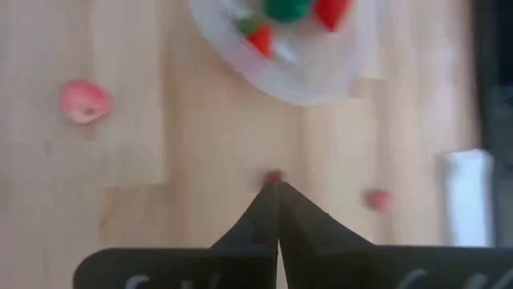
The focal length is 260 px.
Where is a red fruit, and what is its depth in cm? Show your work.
Position in the image: (86, 101)
Edges: (75, 81), (94, 119)
Size in the image = sqrt((94 - 75)^2 + (119 - 81)^2) = 42 px
Real size ≈ 2.6 cm
Depth = focal length * real size / size in the image = 260 * 2.6 / 42 = 16.1 cm
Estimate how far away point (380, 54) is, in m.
0.333
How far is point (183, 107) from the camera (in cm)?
20.6
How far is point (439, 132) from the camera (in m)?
0.396
